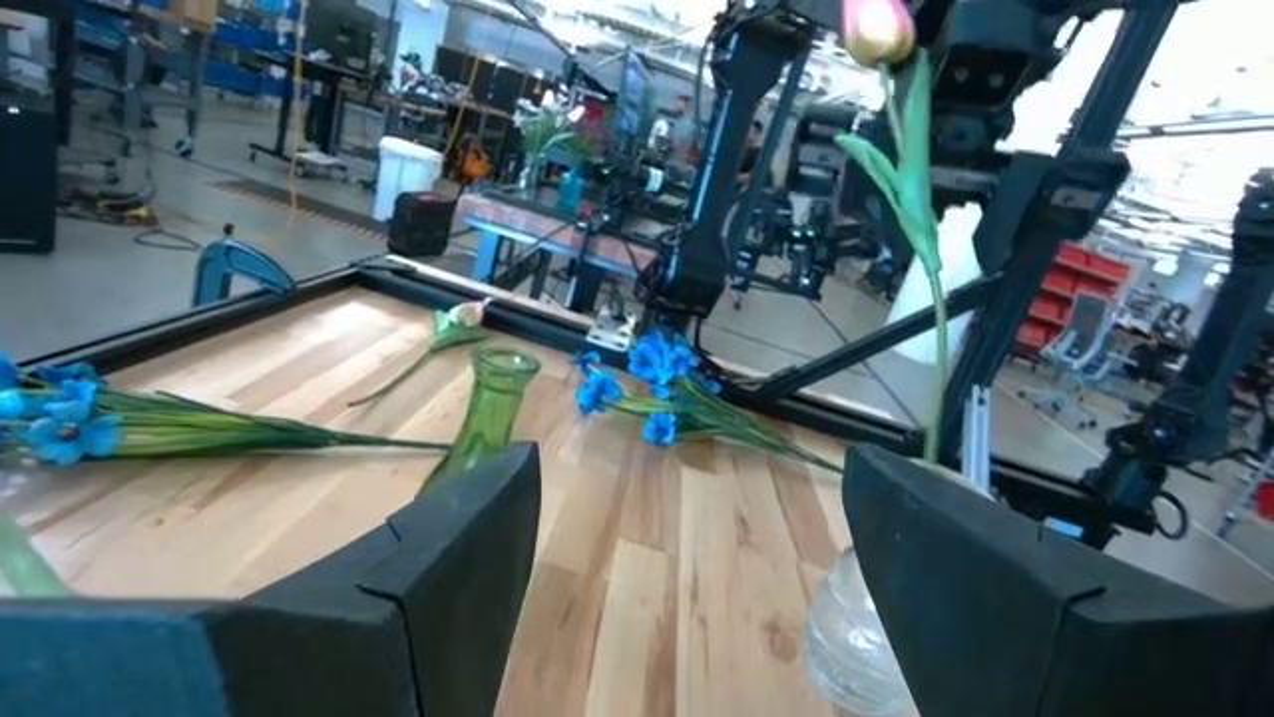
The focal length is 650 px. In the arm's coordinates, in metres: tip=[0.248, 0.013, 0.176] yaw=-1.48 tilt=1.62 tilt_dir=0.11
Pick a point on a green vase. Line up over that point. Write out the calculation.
Green vase: pixel (506, 367)
Where the gripper would land: below the image
Offset right in the image ≈ -0.065 m
Offset up in the image ≈ 0.225 m
Image right, in the arm's axes = (cos(yaw), sin(yaw)) = (cos(-1.48), sin(-1.48)) = (0.091, -0.996)
Image up, in the arm's axes = (-sin(yaw), cos(yaw)) = (0.996, 0.091)
Move = offset right × image right + offset up × image up = -0.065 × (0.091, -0.996) + 0.225 × (0.996, 0.091) = (0.218, 0.085) m
Target = tip + move = (0.248, 0.013) + (0.218, 0.085) = (0.466, 0.098) m
Distance to move = √(0.218² + 0.085²) = 0.234 m
Lined up to begin with (within 0.02 m)? 0.234 ≥ 0.02, so no
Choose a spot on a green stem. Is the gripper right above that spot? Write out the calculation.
Green stem: pixel (32, 578)
Where the gripper would land: below the image
Offset right in the image ≈ -0.234 m
Offset up in the image ≈ 0.142 m
Image right, in the arm's axes = (cos(yaw), sin(yaw)) = (cos(-1.48), sin(-1.48)) = (0.091, -0.996)
Image up, in the arm's axes = (-sin(yaw), cos(yaw)) = (0.996, 0.091)
Move = offset right × image right + offset up × image up = -0.234 × (0.091, -0.996) + 0.142 × (0.996, 0.091) = (0.120, 0.246) m
Target = tip + move = (0.248, 0.013) + (0.120, 0.246) = (0.368, 0.259) m
Distance to move = √(0.120² + 0.246²) = 0.274 m
Lined up (within 0.02 m)? 0.274 ≥ 0.02, so no
